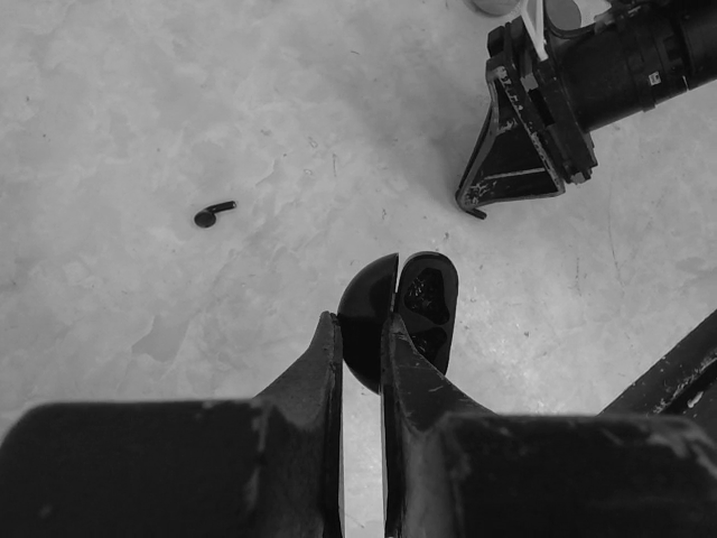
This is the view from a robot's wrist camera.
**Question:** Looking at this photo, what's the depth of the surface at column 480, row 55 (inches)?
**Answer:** Roughly 15.2 inches

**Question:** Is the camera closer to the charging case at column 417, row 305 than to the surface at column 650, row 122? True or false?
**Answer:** True

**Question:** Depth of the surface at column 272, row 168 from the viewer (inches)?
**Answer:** Roughly 13.5 inches

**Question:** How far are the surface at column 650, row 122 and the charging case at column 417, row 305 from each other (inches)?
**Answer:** Roughly 15.0 inches

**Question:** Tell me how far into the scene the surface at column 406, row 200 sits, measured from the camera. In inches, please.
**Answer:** Roughly 14.0 inches

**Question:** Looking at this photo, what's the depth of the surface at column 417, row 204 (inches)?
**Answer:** Roughly 14.0 inches

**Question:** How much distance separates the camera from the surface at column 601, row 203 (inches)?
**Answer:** Roughly 14.9 inches

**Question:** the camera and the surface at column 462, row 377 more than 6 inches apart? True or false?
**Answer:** True

